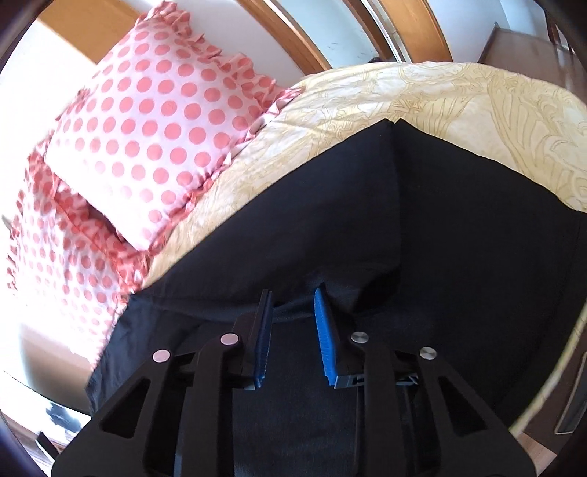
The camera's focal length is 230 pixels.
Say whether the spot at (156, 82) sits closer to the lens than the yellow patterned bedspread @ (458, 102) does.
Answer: No.
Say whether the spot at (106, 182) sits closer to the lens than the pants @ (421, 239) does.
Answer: No.
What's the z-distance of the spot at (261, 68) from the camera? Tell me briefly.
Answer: The depth of the spot at (261, 68) is 43.7 cm.
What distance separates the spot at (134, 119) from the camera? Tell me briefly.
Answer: The spot at (134, 119) lies at roughly 25.7 cm from the camera.
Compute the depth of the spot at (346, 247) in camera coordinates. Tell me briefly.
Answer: Relative to the camera, the spot at (346, 247) sits at a depth of 12.8 cm.
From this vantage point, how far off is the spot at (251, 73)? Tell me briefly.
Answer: The camera sees the spot at (251, 73) at a depth of 36.1 cm.
